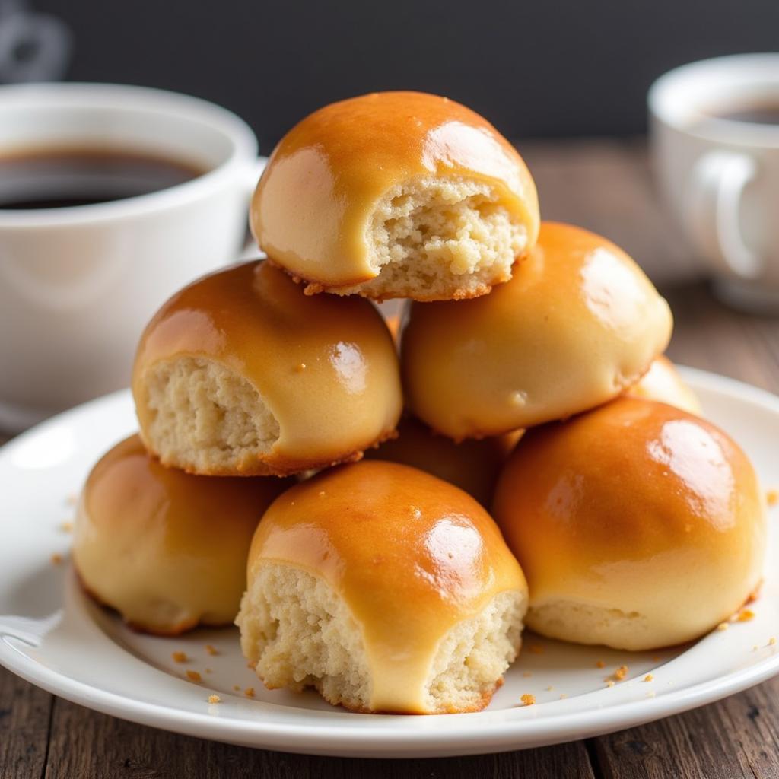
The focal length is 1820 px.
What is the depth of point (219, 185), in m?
0.578
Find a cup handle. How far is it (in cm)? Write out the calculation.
Location: (723, 212)
Edges: (715, 151), (731, 274)
Span in pixels = √((731 - 715)² + (274 - 151)²) = 124 px
True span ≈ 4.5 cm
Distance = focal length · true span / span in pixels = 1820 · 4.5 / 124 = 66.0 cm
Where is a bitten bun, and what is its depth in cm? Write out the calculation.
Location: (381, 593)
Edges: (250, 561), (521, 626)
Span in pixels = √((521 - 250)² + (626 - 561)²) = 279 px
True span ≈ 6.2 cm
Distance = focal length · true span / span in pixels = 1820 · 6.2 / 279 = 40.4 cm
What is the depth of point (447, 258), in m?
0.416
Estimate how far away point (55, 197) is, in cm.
60.4
